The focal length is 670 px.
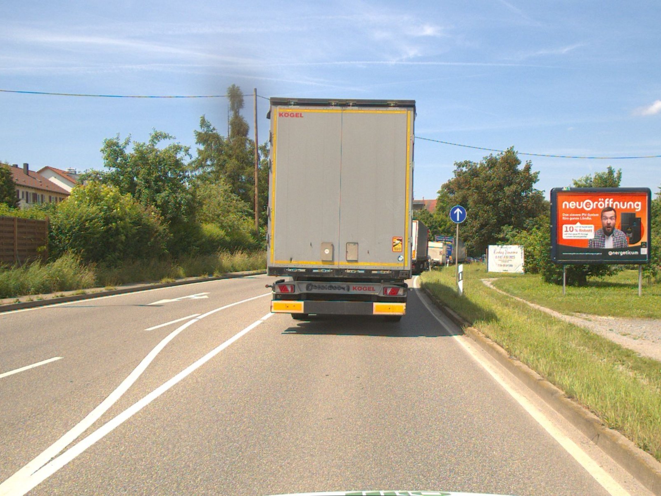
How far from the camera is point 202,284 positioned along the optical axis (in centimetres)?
2616

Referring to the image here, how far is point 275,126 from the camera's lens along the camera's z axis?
38.4ft

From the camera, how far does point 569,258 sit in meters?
25.6

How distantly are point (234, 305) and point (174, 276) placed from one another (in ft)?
38.5

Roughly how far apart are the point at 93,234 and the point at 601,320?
1611cm

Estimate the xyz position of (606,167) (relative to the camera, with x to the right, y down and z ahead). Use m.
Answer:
(24.12, -6.72, 57.19)

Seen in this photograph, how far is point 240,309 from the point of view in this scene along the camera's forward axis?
16.3 m

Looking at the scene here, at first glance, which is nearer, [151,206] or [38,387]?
[38,387]

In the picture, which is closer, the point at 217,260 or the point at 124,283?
the point at 124,283

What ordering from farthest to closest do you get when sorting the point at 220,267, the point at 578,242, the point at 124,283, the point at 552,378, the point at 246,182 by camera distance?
the point at 246,182 > the point at 220,267 > the point at 578,242 > the point at 124,283 > the point at 552,378

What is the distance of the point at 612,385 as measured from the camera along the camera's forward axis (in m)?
6.22

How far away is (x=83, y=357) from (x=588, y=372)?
6.52 metres

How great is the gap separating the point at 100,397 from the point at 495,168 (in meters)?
45.4

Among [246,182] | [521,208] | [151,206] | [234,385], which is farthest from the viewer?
[246,182]

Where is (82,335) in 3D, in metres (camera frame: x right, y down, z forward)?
(-4.17, 1.40, 11.44)

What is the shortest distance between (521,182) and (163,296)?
34.3 m

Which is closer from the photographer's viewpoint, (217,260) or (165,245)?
(165,245)

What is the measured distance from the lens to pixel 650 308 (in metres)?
21.2

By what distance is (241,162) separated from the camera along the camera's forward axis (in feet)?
186

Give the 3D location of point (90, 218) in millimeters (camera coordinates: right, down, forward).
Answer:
(-7822, -914, 22191)

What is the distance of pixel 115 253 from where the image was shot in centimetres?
2426

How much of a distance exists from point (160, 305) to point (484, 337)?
933 centimetres

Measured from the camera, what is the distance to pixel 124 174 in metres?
30.3
